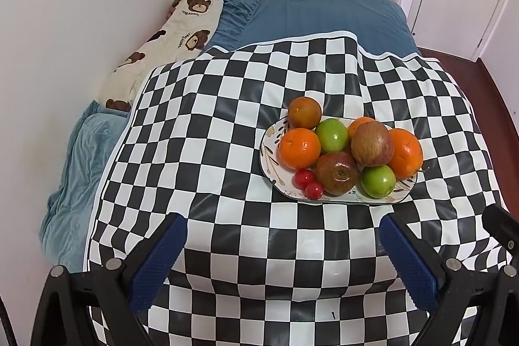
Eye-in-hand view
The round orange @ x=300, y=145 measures 66 mm across.
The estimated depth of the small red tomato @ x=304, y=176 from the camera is 353 mm.
